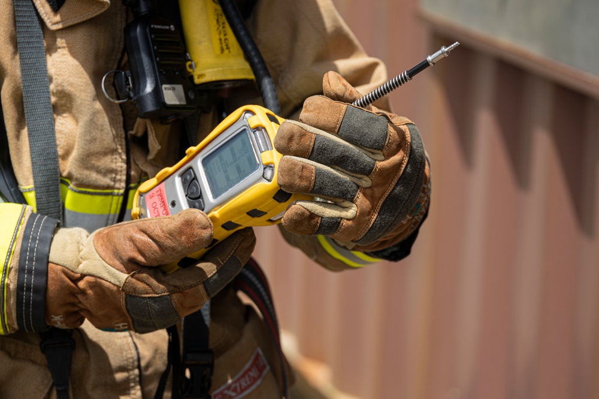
[INFO] the flexible metal probe observed depth (mm): 977
[INFO] the firefighter's right glove at pixel 135,275 observed depth (mm): 1040
[INFO] the surface at 123,262 observed depth (mm): 1044
[INFO] the surface at 308,213 observed depth (mm): 974
[INFO] the surface at 583,10 observed depth (mm): 1388
[INFO] the surface at 27,314 observed depth (mm): 1040
